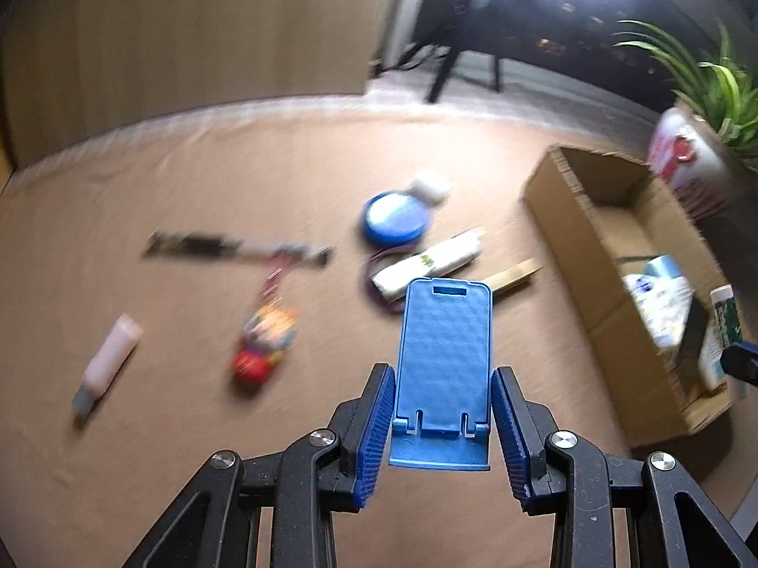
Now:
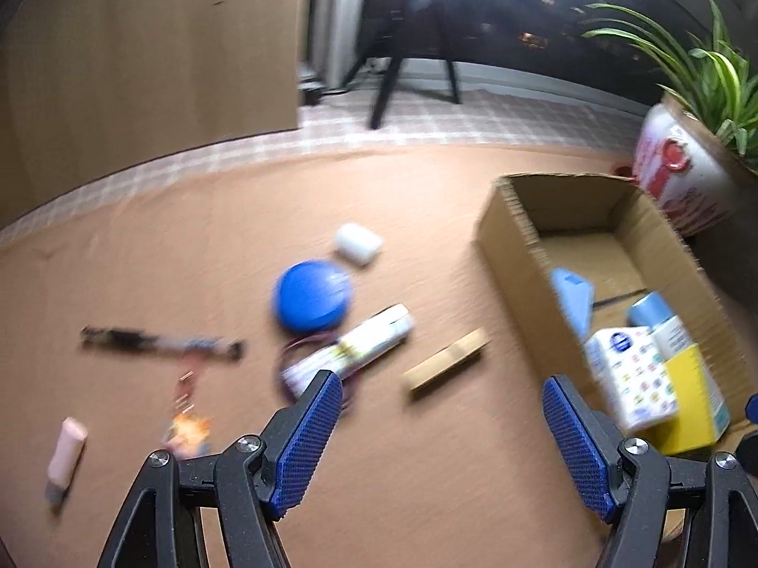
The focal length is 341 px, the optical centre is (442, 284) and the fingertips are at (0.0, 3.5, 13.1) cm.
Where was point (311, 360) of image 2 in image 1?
[398, 265]
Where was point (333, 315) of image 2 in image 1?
[415, 234]
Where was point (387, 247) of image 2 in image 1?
[454, 192]
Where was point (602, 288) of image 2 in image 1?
[622, 247]
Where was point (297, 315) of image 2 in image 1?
[384, 232]
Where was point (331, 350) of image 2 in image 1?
[413, 260]
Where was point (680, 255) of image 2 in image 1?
[686, 228]
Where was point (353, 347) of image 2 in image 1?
[434, 258]
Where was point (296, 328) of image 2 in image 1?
[383, 241]
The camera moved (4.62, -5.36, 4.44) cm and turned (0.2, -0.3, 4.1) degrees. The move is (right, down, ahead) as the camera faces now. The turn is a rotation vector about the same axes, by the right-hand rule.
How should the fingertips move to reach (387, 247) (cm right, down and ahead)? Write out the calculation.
Same point in image 1: (454, 192)
Lens distortion: small
Corrected for the turn = (454, 192) rotated by (-0.2, 0.3, -4.1) degrees = (449, 193)
Disparity in x = 449 − 387 = 62 px
Pixels from centre = 449 − 442 = 7 px
Depth = (focal length × move right − pixels from centre × move ahead) / disparity = (341 × 4.62 − 7 × 4.44) / 62 = (1575.42 − 31.08) / 62 = 1544.34 / 62 = 24.9 cm
Right of the camera = (x − centre x) × depth / focal length = (387 − 442) × 24.9 / 341 = -4.0 cm
Down from the camera = (y − centre y) × depth / focal length = (247 − 284) × 24.9 / 341 = -2.7 cm
From the fingertips = (right, down, depth) − fingertips = (-4.0, -2.7, 24.9) − (0.0, 3.5, 13.1) = (-4.0, -6.2, 11.8) cm
Between the fingers? no
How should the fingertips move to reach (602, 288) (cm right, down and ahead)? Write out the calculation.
Same point in image 1: (622, 247)
Lens distortion: too large to triangulate
Depth ≈ 27.3 cm
Right of the camera ≈ 13.9 cm
Down from the camera ≈ 0.4 cm
From the fingertips = (right, down, depth) − fingertips = (13.9, 0.4, 27.3) − (0.0, 3.5, 13.1) = (13.9, -3.1, 14.2) cm
Between the fingers? no
